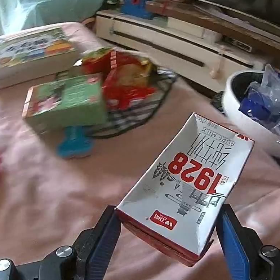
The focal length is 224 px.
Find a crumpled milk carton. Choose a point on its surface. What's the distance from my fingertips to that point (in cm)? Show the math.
Where the fingertips would meet: pixel (165, 211), depth ≈ 13.1 cm
Crumpled milk carton: pixel (188, 183), depth ≈ 11.8 cm
Forward = object depth - fingertip depth = 11.8 - 13.1 = -1.3 cm
Right of the fingertips ≈ 1.2 cm
Down from the fingertips ≈ -1.9 cm
Straight-line distance = √(forward² + right² + down²) = √((-1.3)² + 1.2² + (-1.9)²) = 2.6 cm
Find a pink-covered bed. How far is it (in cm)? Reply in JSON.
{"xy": [40, 204], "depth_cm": 16.0}
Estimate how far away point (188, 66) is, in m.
1.17
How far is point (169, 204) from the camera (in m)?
0.11
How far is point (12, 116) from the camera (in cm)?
22.5
